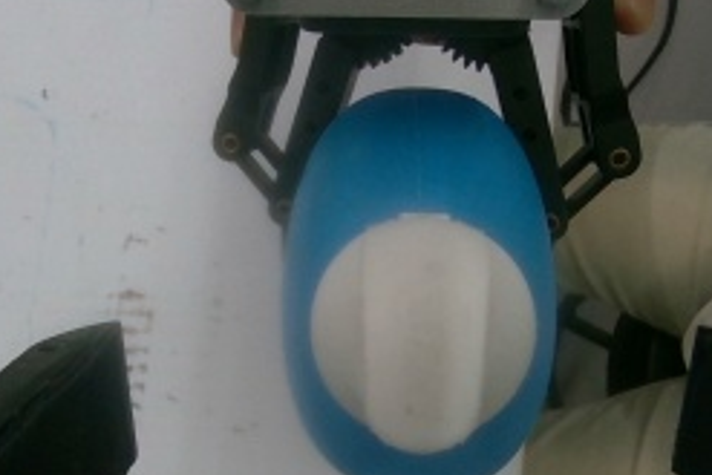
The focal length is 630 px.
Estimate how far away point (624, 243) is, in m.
0.483
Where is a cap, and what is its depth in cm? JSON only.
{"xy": [428, 320], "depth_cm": 9.7}
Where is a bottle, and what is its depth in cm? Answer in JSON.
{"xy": [407, 179], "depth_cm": 11.5}
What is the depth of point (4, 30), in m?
0.402
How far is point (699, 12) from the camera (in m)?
0.970
